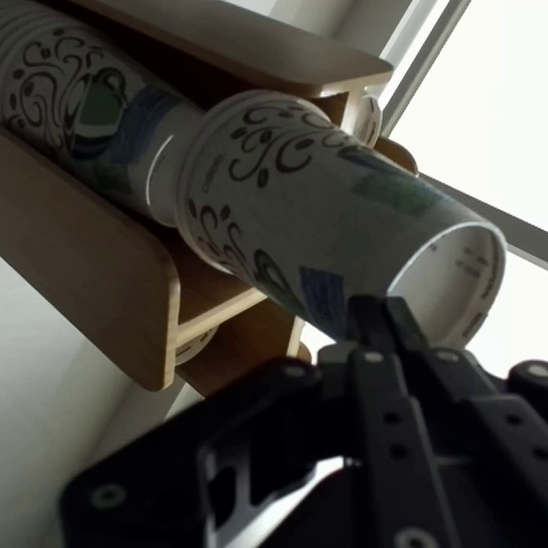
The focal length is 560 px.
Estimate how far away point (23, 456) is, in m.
0.943
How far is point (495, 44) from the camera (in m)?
1.013
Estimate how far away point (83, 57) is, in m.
0.294
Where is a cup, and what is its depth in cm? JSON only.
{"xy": [304, 215], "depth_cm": 18.3}
